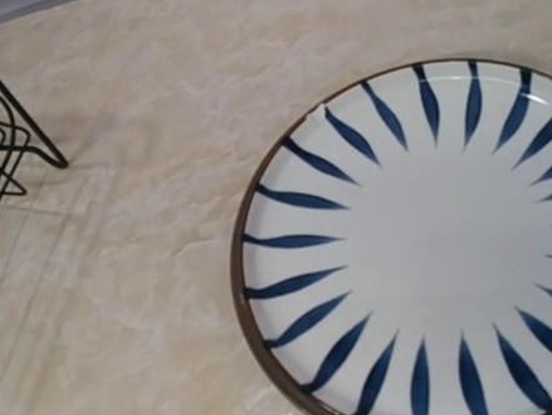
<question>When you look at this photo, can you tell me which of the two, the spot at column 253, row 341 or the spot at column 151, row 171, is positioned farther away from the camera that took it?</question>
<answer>the spot at column 151, row 171</answer>
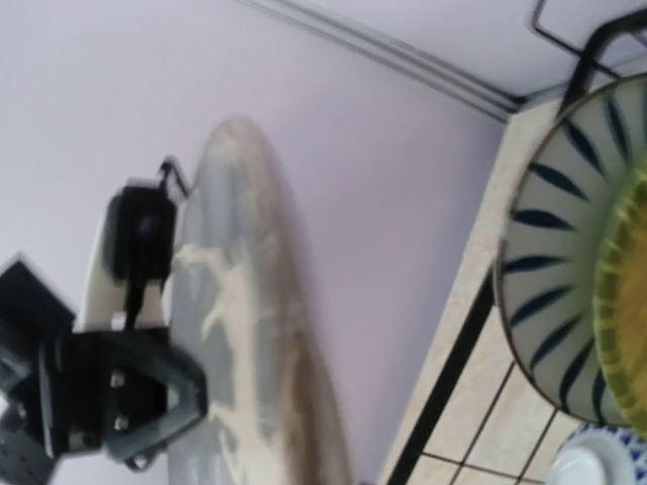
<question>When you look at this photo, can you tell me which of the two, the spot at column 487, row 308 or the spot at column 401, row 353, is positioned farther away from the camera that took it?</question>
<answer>the spot at column 401, row 353</answer>
